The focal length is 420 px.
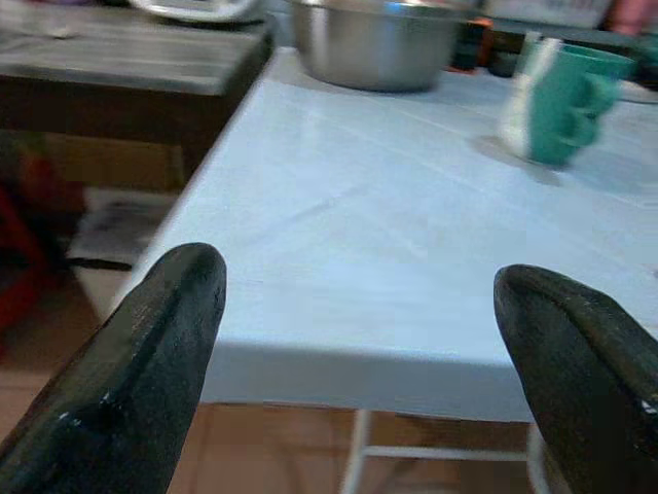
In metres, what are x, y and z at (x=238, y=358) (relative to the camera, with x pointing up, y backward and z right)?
(-0.048, -0.178, -0.041)

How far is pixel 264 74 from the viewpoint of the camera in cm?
58.4

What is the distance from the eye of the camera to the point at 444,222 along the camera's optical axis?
0.276 m

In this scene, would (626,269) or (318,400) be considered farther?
(626,269)

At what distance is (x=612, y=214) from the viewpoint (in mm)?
315

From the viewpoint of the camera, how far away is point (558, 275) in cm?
8.7

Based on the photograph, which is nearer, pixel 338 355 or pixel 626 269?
pixel 338 355

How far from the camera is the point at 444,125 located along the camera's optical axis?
46.5cm

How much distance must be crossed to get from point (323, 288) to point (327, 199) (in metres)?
0.095

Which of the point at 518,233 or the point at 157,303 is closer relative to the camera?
the point at 157,303

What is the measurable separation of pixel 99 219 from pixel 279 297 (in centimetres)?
101.3

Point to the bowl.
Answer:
(374,40)

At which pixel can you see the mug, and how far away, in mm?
(559,97), 345 mm

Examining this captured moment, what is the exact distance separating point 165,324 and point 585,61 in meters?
0.372

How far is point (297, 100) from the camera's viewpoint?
49.2cm

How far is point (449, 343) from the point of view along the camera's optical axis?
186 mm

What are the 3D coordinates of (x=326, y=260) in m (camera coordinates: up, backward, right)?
(-0.008, -0.225, -0.005)

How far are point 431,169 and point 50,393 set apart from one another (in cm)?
32.9

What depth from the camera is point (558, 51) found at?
1.099ft
